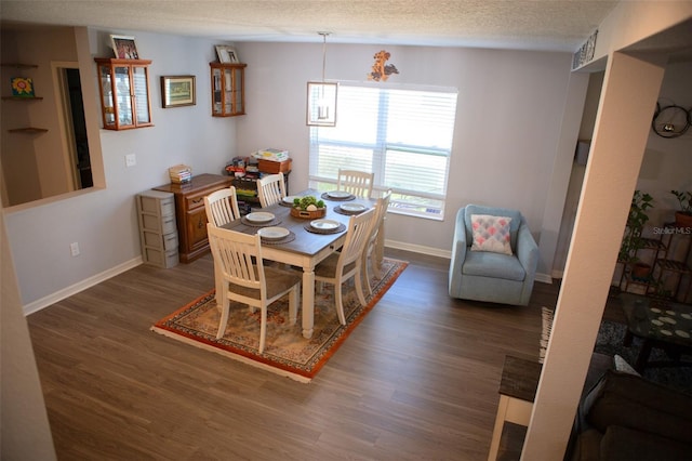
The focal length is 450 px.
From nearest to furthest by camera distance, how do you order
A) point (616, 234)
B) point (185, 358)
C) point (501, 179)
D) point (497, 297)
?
point (616, 234), point (185, 358), point (497, 297), point (501, 179)

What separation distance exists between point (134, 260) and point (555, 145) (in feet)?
15.9

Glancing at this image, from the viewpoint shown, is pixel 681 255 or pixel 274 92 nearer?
pixel 681 255

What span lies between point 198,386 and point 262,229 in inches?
52.6

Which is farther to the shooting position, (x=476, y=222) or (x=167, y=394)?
(x=476, y=222)

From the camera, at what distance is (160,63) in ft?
16.1

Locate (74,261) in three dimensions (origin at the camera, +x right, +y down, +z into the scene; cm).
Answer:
(-264, 30, 432)

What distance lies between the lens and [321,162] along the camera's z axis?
6.11 meters

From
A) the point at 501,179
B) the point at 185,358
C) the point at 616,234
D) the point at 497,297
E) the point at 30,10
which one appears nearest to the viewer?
the point at 616,234

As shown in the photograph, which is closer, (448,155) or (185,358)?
(185,358)

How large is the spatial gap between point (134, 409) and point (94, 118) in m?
2.84

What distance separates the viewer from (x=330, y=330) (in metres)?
3.91

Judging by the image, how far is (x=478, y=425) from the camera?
9.62ft

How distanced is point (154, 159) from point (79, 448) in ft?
10.6

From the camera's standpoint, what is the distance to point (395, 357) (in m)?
3.61

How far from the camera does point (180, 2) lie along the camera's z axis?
2.25 meters

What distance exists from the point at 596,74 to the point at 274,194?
3.65 m

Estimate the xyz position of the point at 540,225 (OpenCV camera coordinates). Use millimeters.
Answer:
(2250, -56, 5168)

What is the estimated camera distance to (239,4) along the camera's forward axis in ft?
7.27

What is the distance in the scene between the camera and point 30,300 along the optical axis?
396cm

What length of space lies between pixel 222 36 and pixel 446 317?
3.74 metres

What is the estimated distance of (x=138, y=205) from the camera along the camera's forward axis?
487 cm

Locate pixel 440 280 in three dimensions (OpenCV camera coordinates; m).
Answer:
(1.06, 0.56, 5.01)
